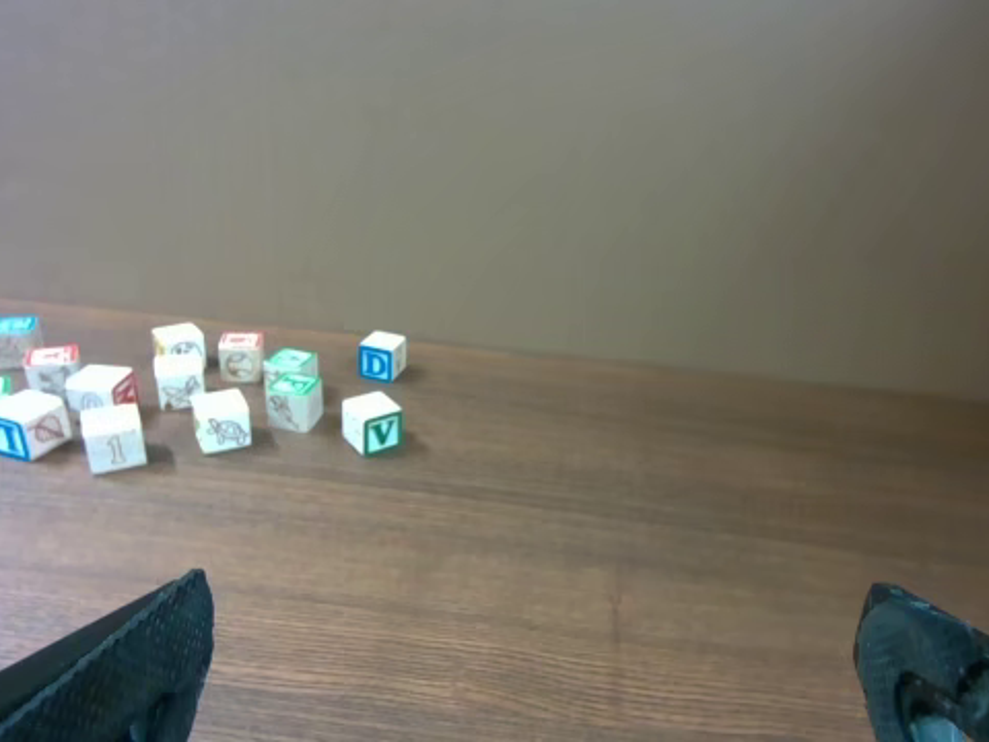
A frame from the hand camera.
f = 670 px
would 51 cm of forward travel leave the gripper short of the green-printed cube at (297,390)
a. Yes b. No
b.
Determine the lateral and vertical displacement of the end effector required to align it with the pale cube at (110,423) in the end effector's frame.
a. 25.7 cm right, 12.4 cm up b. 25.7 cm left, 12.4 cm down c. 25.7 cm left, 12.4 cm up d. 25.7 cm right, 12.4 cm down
b.
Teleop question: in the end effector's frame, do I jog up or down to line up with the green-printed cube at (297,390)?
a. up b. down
b.
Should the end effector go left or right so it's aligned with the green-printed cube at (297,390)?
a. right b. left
b.
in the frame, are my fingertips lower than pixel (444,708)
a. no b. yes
a.
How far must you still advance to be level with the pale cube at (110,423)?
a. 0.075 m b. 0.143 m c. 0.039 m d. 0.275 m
d.
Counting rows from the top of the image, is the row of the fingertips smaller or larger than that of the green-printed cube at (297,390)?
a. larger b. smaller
a.
